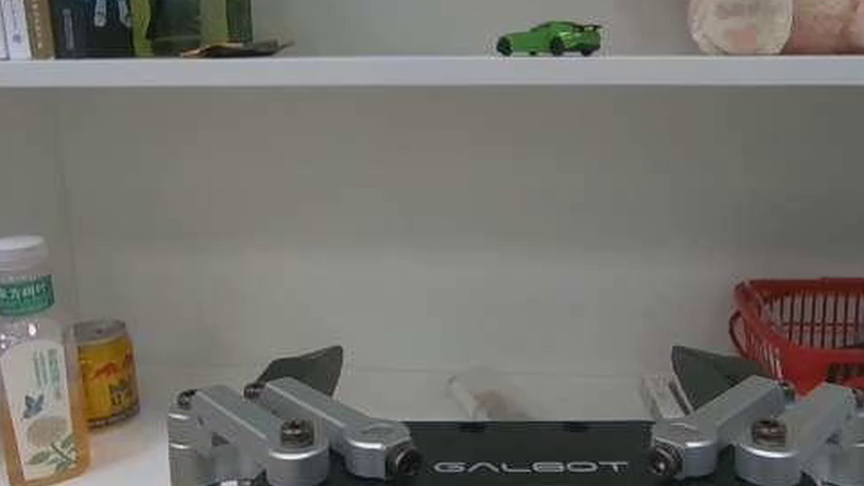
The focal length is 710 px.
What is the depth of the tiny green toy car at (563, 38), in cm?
54.0
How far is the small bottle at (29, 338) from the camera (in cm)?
58.2
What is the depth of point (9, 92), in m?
0.68
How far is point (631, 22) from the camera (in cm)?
68.4
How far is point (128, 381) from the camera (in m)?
0.67
